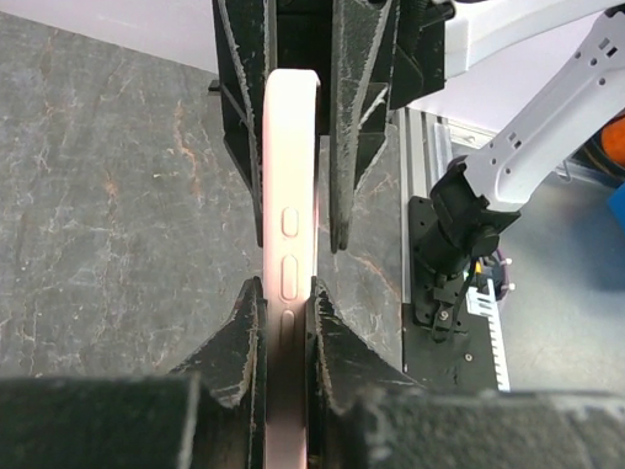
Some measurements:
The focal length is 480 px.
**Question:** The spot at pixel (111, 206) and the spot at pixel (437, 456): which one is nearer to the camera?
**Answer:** spot at pixel (437, 456)

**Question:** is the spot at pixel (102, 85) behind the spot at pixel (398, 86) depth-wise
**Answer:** yes

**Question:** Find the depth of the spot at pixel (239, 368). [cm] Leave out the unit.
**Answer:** 8.3

